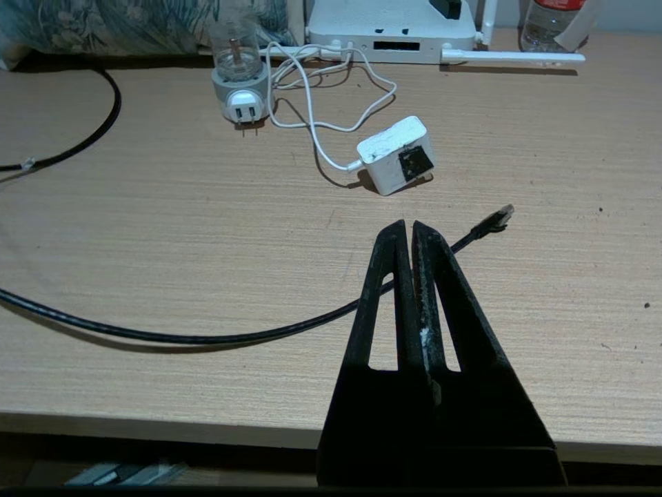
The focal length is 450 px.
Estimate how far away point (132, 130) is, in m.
0.47
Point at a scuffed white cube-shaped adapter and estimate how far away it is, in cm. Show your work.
Location: (395, 152)
Edges: (368, 173), (429, 140)
Size in pixels = √((429 - 368)² + (173 - 140)²) = 69 px
Physical size ≈ 5.9 cm
Depth = focal length × physical size / size in pixels = 450 × 5.9 / 69 = 38.5 cm
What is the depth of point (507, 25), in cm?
61.0
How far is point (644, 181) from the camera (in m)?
0.42
